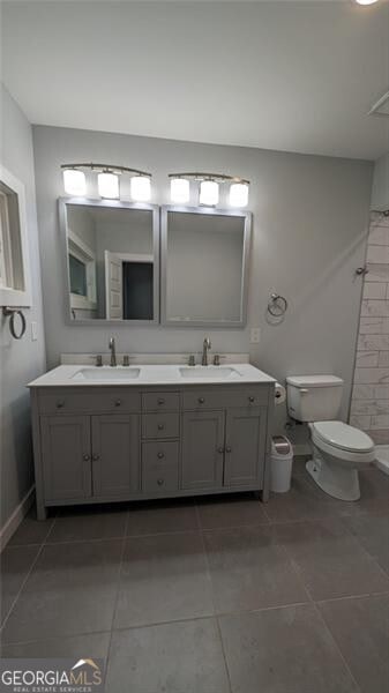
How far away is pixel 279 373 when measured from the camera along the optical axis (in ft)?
7.65

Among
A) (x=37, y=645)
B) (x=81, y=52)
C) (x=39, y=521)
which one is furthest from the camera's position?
(x=39, y=521)

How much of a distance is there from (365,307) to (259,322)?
0.93 metres

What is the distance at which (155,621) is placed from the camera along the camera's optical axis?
1146mm

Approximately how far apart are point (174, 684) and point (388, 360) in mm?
2533

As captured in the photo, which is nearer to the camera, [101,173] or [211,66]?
[211,66]

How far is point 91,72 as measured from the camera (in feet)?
4.61

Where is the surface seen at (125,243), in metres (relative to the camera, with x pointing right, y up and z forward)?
(-0.50, 0.74, 2.00)

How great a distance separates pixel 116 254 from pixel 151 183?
57cm

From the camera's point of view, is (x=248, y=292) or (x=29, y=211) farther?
(x=248, y=292)

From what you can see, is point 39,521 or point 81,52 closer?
point 81,52

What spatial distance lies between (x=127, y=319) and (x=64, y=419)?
82cm

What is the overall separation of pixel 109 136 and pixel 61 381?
1.65 meters

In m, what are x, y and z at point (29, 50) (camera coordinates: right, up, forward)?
(-0.76, 1.37, 1.29)

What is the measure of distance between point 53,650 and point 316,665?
0.97 m

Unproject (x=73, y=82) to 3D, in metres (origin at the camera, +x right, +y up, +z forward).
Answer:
(-0.64, 1.39, 1.47)

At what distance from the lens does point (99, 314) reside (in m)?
2.04

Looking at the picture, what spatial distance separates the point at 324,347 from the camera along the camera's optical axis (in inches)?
92.9

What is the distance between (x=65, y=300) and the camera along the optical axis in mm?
1998

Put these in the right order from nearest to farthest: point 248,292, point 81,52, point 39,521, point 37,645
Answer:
point 37,645 < point 81,52 < point 39,521 < point 248,292

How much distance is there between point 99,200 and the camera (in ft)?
6.35

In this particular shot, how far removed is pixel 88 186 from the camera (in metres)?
1.93

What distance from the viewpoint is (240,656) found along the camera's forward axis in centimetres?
104
